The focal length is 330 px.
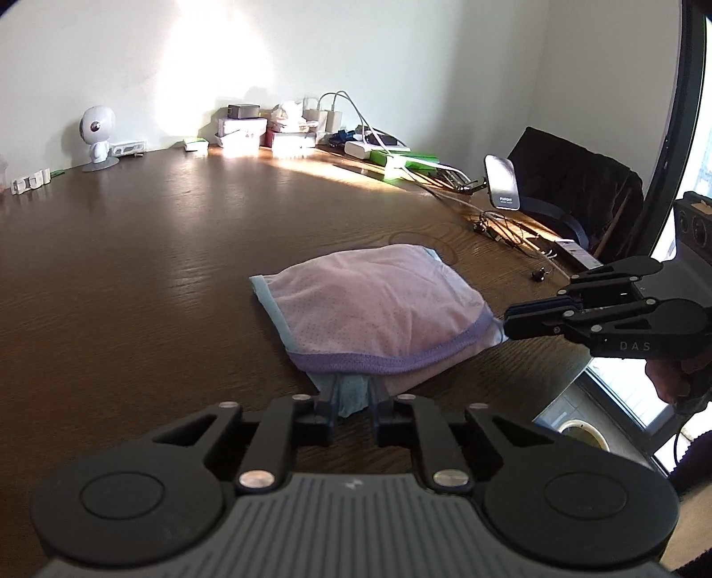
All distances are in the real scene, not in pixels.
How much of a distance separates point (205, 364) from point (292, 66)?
759mm

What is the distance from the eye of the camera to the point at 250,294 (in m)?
0.242

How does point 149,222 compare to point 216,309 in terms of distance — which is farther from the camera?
point 149,222

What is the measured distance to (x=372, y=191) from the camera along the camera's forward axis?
0.483 metres

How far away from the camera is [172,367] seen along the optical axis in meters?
0.175

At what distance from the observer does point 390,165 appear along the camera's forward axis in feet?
2.054

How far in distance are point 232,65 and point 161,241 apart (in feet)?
1.838

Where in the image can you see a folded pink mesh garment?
(378, 307)

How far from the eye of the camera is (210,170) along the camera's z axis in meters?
0.480

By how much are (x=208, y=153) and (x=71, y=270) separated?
0.447 m

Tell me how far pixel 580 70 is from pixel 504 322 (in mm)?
1375

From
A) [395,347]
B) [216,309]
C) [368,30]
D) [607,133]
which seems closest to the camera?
[395,347]

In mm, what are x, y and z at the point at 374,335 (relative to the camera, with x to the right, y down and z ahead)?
(9, 19, 179)

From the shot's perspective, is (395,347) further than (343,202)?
No

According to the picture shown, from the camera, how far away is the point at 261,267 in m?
0.273

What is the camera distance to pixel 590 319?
174mm

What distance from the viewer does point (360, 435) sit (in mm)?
163

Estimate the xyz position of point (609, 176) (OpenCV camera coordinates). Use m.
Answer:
(0.691, -0.340, 0.668)

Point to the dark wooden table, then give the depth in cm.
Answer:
[156,249], 27.1 cm
